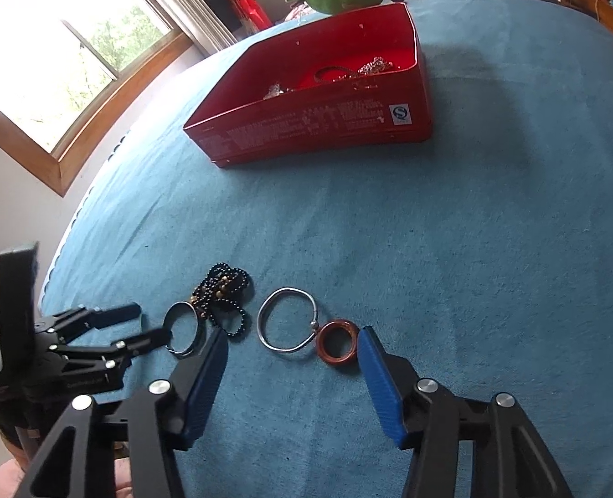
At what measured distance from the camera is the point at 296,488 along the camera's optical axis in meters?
0.126

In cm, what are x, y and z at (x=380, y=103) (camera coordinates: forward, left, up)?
(18.9, -5.8, 11.1)

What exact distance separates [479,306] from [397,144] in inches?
5.84

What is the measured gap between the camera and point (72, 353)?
0.141 metres

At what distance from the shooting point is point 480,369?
123 millimetres

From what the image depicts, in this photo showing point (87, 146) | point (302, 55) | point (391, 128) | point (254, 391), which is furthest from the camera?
point (87, 146)

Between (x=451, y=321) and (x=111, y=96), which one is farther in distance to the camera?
(x=111, y=96)

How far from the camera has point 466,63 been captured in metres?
0.237

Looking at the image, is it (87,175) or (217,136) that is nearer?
(217,136)

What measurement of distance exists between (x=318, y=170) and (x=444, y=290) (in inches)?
5.89

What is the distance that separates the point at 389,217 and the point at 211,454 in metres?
0.217

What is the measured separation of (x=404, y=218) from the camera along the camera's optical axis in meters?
0.187

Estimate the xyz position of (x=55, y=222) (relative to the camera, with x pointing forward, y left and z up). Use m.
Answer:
(0.987, 1.266, 0.153)

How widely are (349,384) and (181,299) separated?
17.4cm

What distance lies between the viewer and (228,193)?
28.2 cm

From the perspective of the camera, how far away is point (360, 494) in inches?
4.40

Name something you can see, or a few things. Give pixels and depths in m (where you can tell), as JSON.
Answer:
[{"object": "black bead strand", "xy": [225, 293]}, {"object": "silver bangle", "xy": [287, 320]}, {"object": "brown ring", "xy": [337, 342]}, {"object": "blue cloth", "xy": [452, 268], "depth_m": 0.157}, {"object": "red tin", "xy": [314, 130], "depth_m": 0.232}]

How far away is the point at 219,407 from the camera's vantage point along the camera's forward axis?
6.85 inches
